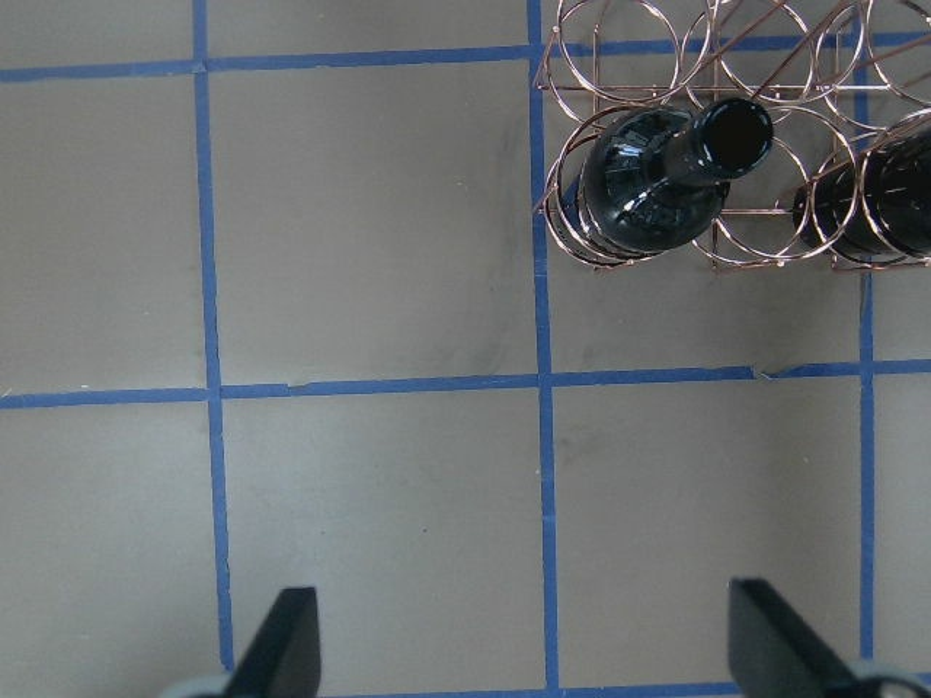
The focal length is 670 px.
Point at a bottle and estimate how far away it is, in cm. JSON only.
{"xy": [650, 188], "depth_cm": 31.0}
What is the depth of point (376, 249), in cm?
49.2
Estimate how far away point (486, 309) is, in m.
0.494
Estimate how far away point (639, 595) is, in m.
0.503
